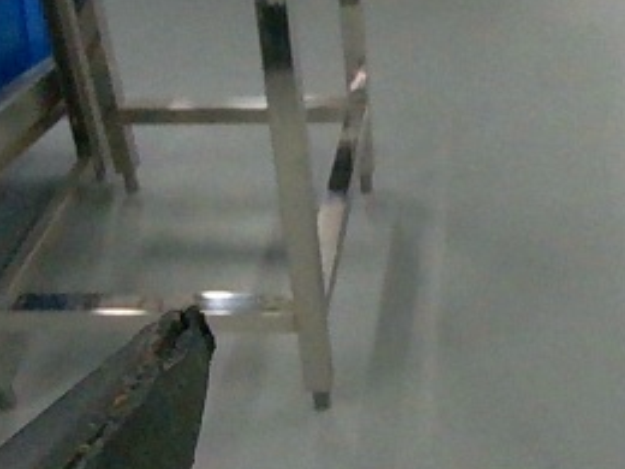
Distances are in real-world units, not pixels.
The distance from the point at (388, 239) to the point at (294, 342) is 31 centimetres.
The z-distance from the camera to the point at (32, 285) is 179 centimetres.
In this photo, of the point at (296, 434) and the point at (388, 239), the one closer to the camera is the point at (296, 434).
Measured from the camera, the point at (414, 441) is 140 centimetres away.
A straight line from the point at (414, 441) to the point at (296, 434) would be 17 centimetres long.
